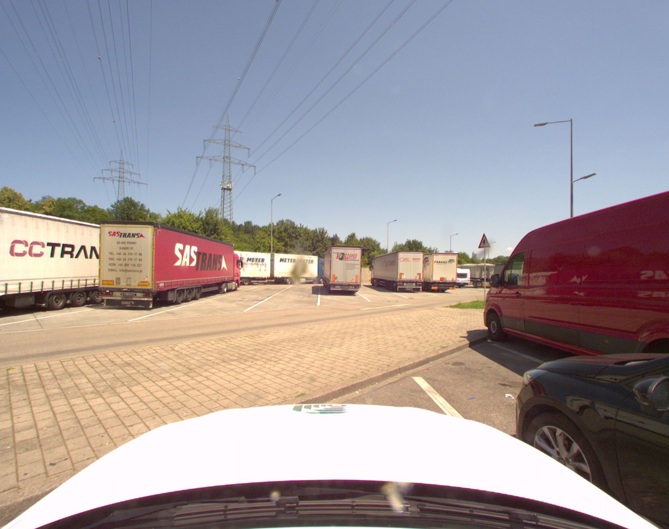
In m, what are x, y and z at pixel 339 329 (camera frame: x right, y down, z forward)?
(0.11, 1.72, 8.86)

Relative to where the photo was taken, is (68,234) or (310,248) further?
(310,248)

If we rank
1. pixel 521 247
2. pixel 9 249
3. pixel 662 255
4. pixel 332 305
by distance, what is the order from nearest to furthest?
pixel 662 255 → pixel 521 247 → pixel 9 249 → pixel 332 305

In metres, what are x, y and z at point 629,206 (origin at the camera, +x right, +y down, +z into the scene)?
(3.88, -0.74, 4.66)

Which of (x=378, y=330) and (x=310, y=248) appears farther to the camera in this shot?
(x=310, y=248)

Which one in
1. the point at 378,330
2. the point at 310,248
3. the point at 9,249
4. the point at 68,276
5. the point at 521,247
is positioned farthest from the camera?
the point at 310,248

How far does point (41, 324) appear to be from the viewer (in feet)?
35.1

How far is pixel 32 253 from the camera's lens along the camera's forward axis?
12.6 meters

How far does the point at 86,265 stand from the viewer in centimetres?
1550

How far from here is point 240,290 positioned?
3003cm

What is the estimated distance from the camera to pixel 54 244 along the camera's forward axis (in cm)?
1357

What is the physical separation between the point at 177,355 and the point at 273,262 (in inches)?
1468

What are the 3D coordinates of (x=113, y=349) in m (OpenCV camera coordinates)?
(-4.69, 1.78, 6.64)

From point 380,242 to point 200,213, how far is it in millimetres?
41139

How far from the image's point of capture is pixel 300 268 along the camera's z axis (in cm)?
4584

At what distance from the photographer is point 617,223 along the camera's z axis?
4804 mm

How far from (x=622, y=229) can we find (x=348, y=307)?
43.9 ft

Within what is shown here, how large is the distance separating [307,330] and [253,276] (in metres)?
32.9

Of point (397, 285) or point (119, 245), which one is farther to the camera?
point (397, 285)

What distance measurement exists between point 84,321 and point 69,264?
488cm

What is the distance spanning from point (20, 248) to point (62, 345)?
8.04 m

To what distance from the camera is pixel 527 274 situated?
6887 millimetres

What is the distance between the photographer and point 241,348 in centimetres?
648
